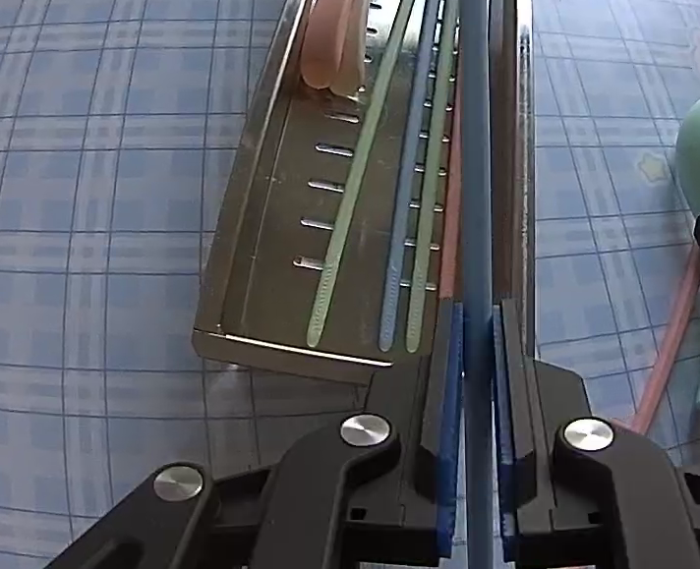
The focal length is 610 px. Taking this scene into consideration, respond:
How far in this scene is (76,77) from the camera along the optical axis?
9.06 inches

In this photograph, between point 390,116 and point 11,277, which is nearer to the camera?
point 11,277

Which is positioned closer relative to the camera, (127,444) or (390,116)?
(127,444)

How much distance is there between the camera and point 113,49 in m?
0.237

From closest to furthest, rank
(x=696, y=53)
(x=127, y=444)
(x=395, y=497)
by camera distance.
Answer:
(x=395, y=497) < (x=127, y=444) < (x=696, y=53)

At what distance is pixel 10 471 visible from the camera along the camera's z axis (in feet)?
0.594

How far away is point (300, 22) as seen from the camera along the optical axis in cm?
20.6

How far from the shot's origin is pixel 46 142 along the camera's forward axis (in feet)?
0.722

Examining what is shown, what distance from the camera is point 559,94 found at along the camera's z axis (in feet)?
0.835

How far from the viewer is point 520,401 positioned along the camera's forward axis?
90 millimetres

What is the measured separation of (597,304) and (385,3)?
165 mm

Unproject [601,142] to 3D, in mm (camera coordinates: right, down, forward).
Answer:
(112, -62, 248)

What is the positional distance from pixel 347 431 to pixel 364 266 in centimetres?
13.6

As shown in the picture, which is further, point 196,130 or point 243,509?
point 196,130

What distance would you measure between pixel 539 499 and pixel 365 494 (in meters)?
0.022

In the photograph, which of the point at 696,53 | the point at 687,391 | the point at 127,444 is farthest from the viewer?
the point at 696,53

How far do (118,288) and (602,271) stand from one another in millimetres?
184

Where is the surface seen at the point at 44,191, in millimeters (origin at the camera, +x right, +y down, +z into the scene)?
(-121, -30, 214)

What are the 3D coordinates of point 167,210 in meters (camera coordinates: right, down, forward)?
(-0.068, -0.025, 0.217)

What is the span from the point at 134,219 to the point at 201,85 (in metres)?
0.064

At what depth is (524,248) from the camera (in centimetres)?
18.2

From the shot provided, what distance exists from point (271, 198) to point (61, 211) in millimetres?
83

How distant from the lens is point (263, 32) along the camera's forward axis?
24.7 centimetres
